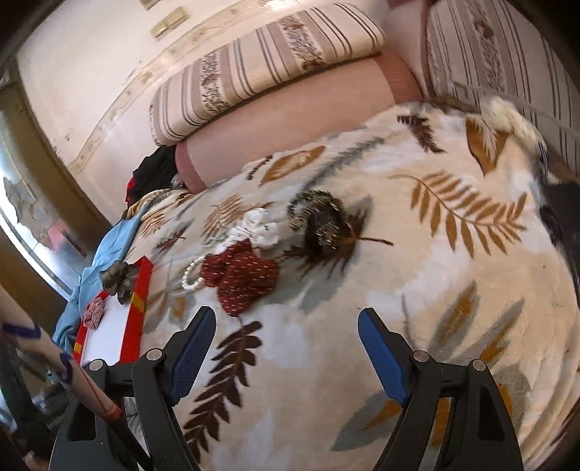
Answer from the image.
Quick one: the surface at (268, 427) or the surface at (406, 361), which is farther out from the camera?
The surface at (268, 427)
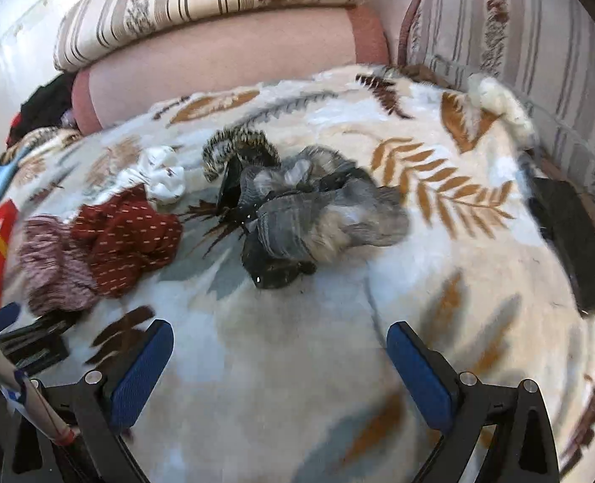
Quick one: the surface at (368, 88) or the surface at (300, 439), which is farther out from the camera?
The surface at (368, 88)
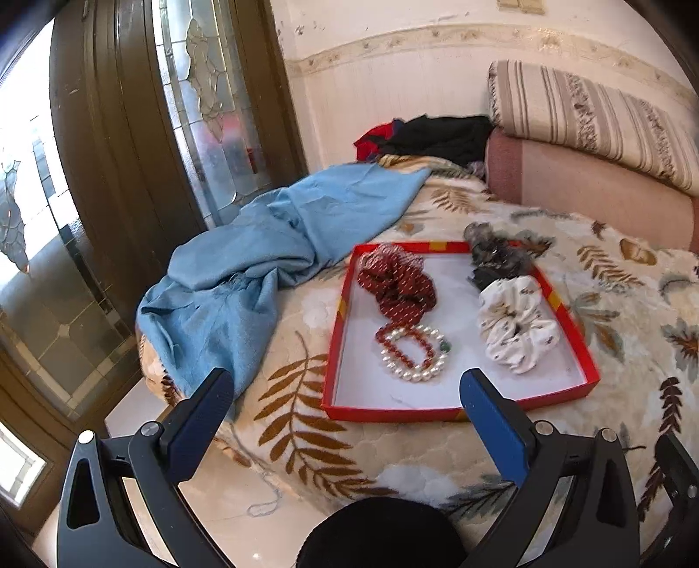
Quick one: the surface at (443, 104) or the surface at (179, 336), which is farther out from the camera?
The surface at (443, 104)
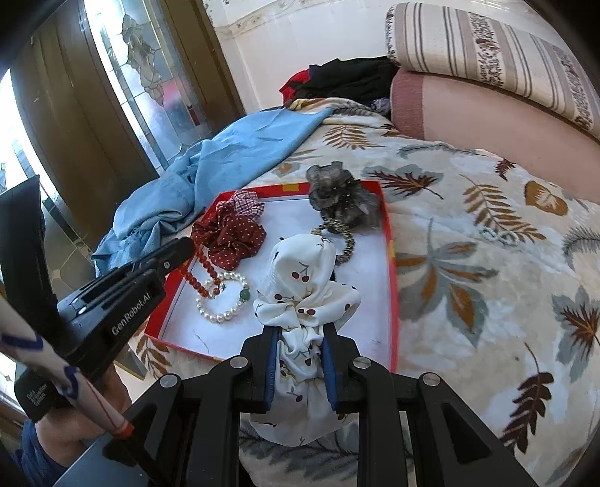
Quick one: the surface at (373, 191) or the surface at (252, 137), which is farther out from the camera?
The surface at (252, 137)
